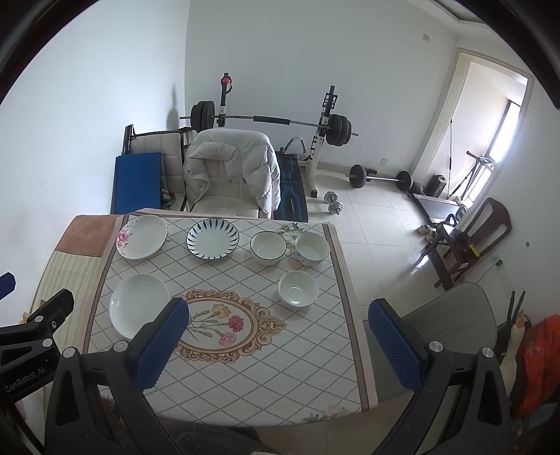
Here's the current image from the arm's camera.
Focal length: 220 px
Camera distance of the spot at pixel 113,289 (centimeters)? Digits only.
53.3

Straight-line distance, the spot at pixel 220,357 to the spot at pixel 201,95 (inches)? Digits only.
92.5

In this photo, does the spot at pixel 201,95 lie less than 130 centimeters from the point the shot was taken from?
No.

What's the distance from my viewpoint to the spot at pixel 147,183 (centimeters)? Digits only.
108.3

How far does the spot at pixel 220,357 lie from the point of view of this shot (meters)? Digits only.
0.480

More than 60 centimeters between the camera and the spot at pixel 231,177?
Yes.

